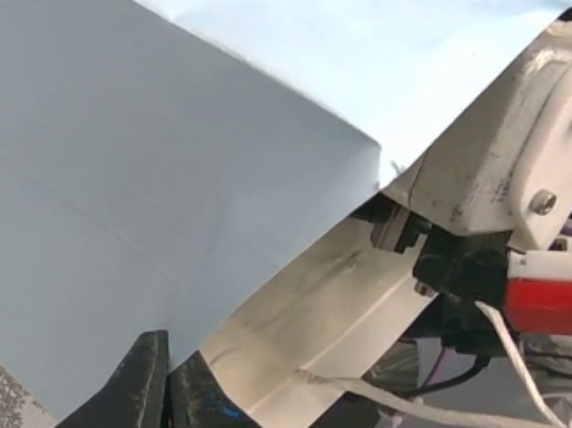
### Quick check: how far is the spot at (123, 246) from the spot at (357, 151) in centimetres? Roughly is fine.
About 5 centimeters

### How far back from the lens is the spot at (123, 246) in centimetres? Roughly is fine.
About 14 centimeters

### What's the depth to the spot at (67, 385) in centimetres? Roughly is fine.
About 16 centimeters

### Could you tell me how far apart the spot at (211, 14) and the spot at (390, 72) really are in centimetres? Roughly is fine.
About 3 centimeters

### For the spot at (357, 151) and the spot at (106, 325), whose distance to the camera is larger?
The spot at (106, 325)

